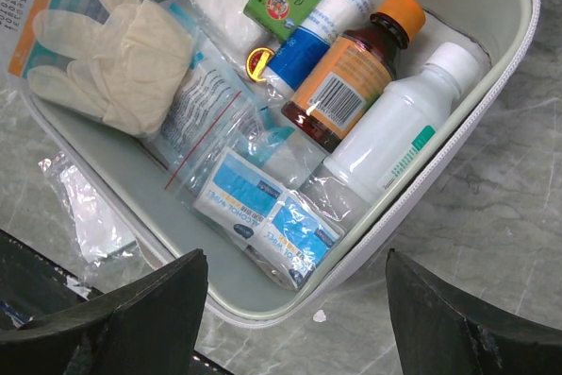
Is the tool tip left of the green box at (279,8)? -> No.
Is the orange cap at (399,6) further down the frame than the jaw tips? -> No.
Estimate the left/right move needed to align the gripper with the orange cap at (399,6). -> 57 mm right.
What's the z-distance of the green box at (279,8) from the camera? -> 241 mm.
